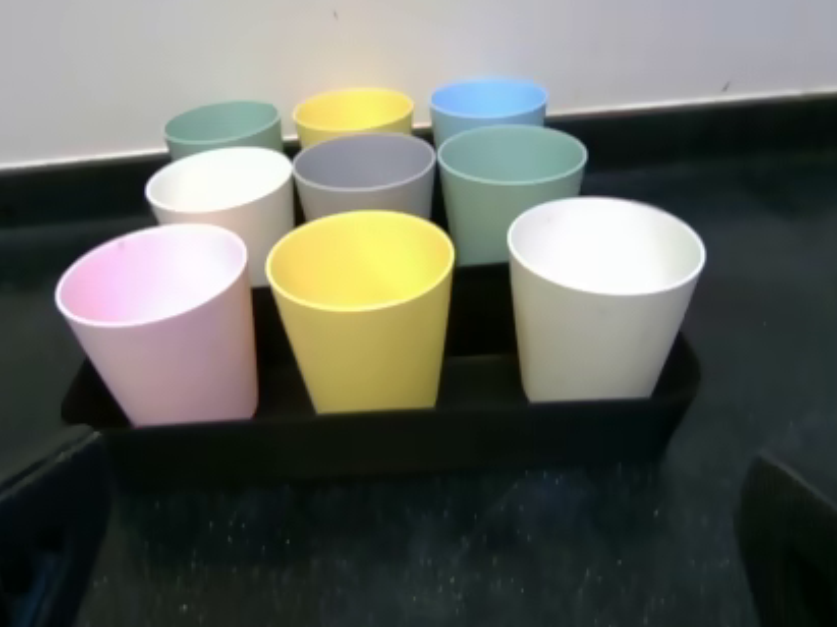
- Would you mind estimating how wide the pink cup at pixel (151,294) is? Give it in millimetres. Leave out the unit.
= 67
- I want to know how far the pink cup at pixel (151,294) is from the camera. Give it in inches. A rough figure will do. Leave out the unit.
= 11
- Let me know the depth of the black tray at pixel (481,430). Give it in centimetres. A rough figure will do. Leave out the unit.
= 27
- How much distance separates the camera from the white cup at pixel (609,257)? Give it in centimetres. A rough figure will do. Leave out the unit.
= 29
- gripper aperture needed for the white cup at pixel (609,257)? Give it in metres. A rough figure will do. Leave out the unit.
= 0.06
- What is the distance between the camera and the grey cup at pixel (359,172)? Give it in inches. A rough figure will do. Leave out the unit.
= 15
